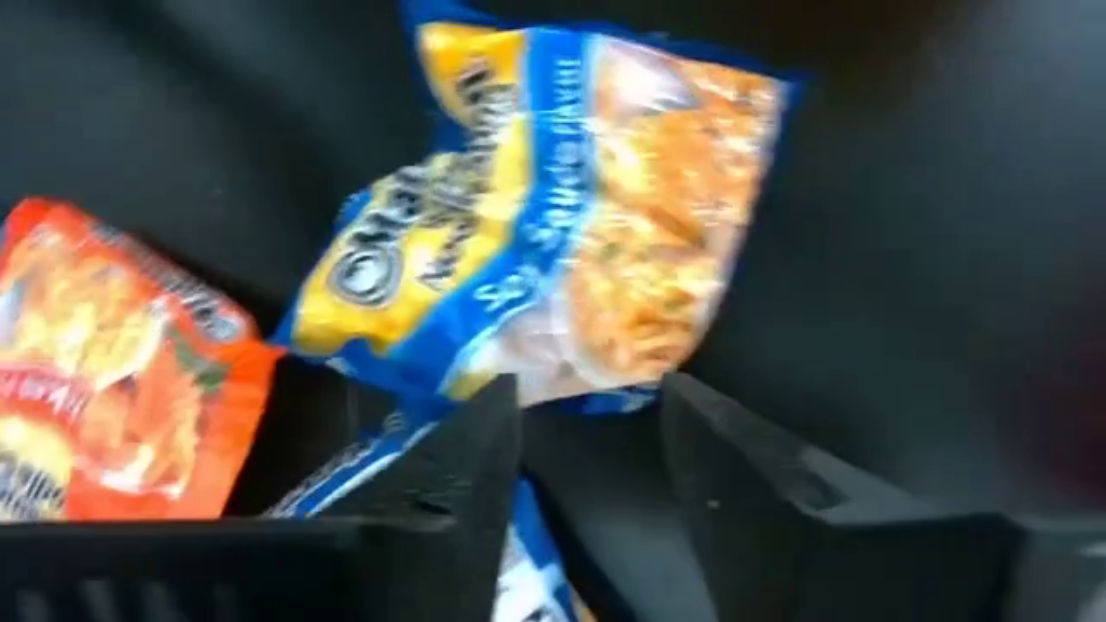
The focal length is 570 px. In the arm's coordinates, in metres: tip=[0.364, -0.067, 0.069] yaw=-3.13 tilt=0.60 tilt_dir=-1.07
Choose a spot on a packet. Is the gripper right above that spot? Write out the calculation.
Packet: at (527, 260)
Spot straight below the gripper: (628, 401)
Error right in the image ≈ -0.024 m
Error up in the image ≈ 0.035 m
Image right, in the arm's axes = (cos(yaw), sin(yaw)) = (cos(-3.13), sin(-3.13)) = (-1.000, -0.012)
Image up, in the arm's axes = (-sin(yaw), cos(yaw)) = (0.012, -1.000)
Move = error right × image right + error up × image up = -0.024 × (-1.000, -0.012) + 0.035 × (0.012, -1.000) = (0.024, -0.035) m
New position = tip + move = (0.364, -0.067) + (0.024, -0.035) = (0.388, -0.102) m
Distance to move = √(0.024² + (-0.035)²) = 0.042 m
Lined up (within 0.02 m)? 0.042 ≥ 0.02, so no
